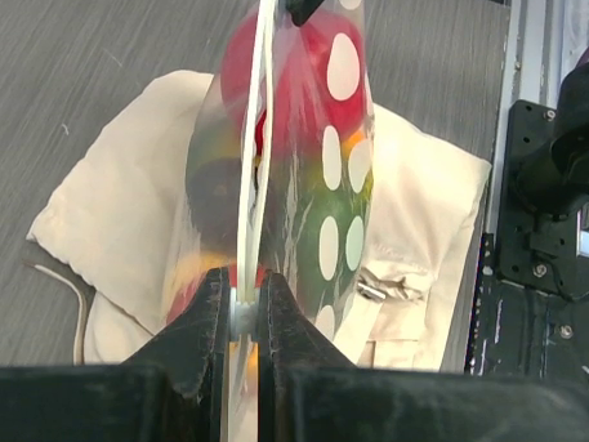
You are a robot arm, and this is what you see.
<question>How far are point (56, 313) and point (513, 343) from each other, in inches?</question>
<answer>14.9 in</answer>
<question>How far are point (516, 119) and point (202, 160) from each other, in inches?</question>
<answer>15.4 in</answer>
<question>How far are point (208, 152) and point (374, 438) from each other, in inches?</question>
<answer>9.0 in</answer>
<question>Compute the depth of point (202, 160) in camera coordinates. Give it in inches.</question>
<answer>10.0 in</answer>
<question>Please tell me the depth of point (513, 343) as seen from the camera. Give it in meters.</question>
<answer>0.443 m</answer>
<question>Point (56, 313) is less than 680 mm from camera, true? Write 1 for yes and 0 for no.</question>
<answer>1</answer>
